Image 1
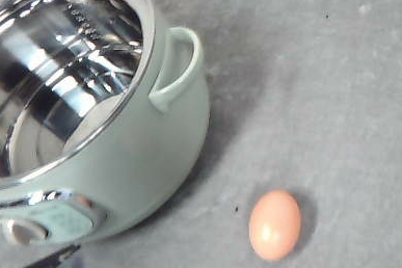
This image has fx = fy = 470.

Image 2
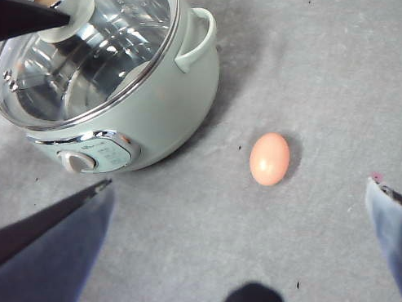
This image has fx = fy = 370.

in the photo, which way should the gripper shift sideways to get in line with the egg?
Right.
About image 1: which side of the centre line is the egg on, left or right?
Right.
